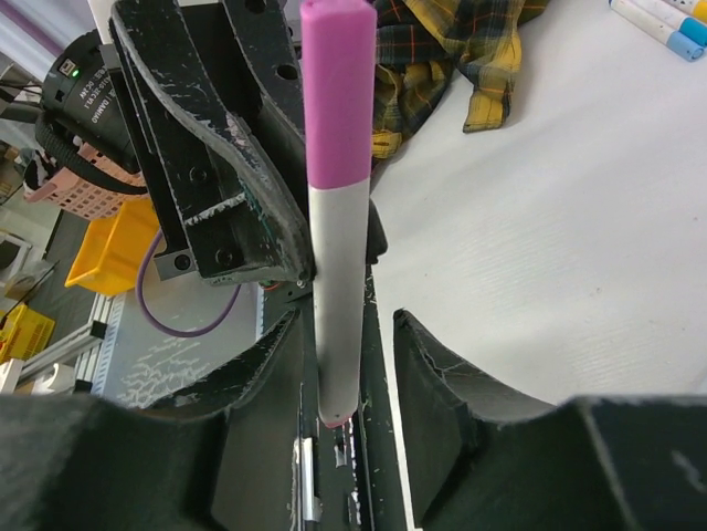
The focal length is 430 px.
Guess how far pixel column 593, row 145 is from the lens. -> about 37.6 centimeters
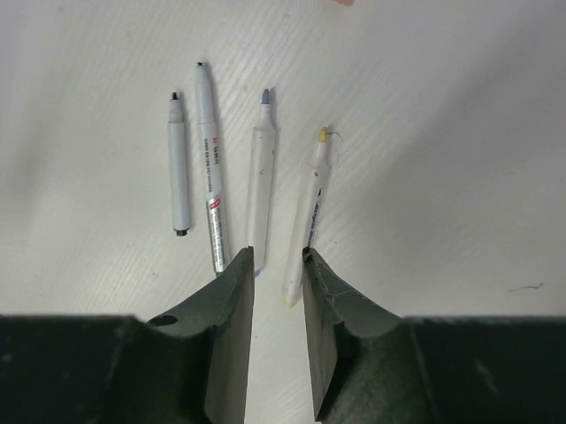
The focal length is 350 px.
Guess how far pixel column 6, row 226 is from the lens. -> about 26.4 centimeters
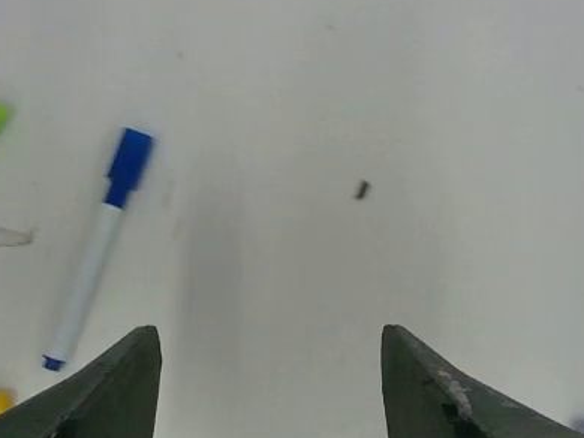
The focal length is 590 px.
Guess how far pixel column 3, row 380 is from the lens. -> about 22.8 centimeters
